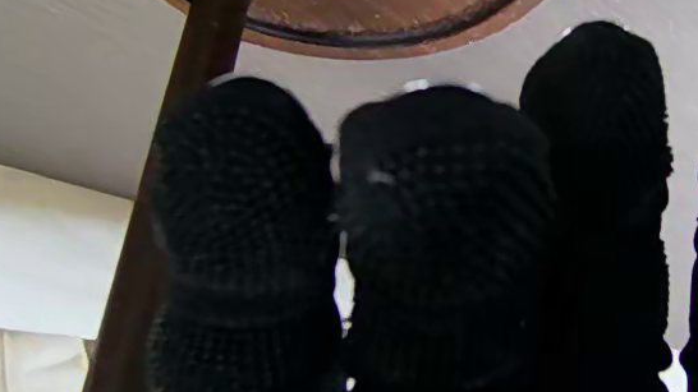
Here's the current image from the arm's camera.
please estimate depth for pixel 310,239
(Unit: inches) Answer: 3.5
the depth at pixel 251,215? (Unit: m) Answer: 0.085
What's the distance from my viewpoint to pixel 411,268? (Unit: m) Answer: 0.076
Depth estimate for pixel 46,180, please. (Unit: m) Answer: 0.363
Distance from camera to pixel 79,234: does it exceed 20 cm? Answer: Yep.
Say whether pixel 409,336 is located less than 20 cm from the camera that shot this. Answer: Yep.
